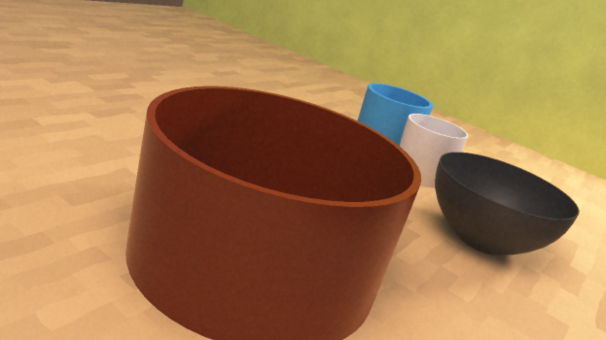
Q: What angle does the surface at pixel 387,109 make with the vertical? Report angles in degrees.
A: 0°.
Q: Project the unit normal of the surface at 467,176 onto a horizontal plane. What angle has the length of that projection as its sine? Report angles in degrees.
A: 69°.
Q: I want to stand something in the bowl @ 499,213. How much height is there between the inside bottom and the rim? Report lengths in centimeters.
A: 5.2 cm.
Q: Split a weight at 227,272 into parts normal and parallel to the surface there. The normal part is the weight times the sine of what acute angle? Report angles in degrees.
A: 1°.
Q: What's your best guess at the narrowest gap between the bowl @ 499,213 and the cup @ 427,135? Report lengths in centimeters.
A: 3.2 cm.
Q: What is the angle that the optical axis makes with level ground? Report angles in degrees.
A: 23°.
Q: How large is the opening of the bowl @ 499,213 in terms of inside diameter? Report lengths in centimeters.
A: 10.9 cm.
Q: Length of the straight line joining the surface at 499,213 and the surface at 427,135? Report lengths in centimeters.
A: 14.0 cm.
